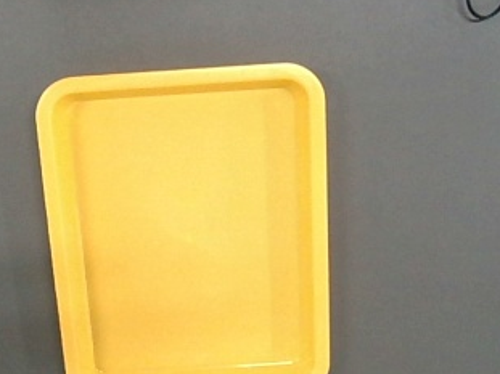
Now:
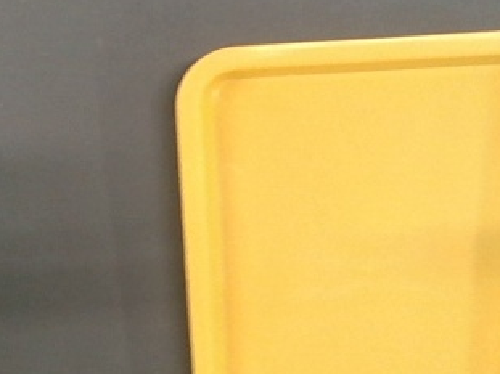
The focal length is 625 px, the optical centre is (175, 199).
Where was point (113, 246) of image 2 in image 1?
[2, 223]
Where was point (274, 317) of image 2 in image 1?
[121, 277]
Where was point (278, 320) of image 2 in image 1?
[125, 280]
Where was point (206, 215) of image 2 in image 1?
[60, 196]
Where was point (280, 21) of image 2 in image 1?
[111, 62]
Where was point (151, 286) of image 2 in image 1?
[31, 253]
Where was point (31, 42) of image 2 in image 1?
out of view
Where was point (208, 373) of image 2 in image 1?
[69, 317]
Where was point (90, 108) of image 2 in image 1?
out of view
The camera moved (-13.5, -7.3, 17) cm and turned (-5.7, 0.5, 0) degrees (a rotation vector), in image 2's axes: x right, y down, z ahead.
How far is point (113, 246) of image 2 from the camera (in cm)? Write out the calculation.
Match in image 1: (2, 223)
Lens distortion: small
Without the rotation = (2, 223) rotated by (5.7, -0.5, 0) degrees = (-4, 161)
Disparity in x = -4 - 113 = -117 px
Pixels from centre = -4 - 175 = -179 px
Depth = (focal length * move right - pixels from centre * move ahead) / disparity = (625 * (-13.5) - (-179) * 17) / (-117) = (-8437.5 - (-3043)) / (-117) = -5394.5 / (-117) = 46.1 cm
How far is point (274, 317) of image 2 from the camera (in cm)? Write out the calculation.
Match in image 1: (121, 277)
Lens distortion: small
Without the rotation = (121, 277) rotated by (5.7, -0.5, 0) degrees = (116, 214)
Disparity in x = 116 - 274 = -158 px
Pixels from centre = 116 - 175 = -59 px
Depth = (focal length * move right - pixels from centre * move ahead) / disparity = (625 * (-13.5) - (-59) * 17) / (-158) = (-8437.5 - (-1003)) / (-158) = -7434.5 / (-158) = 47.1 cm
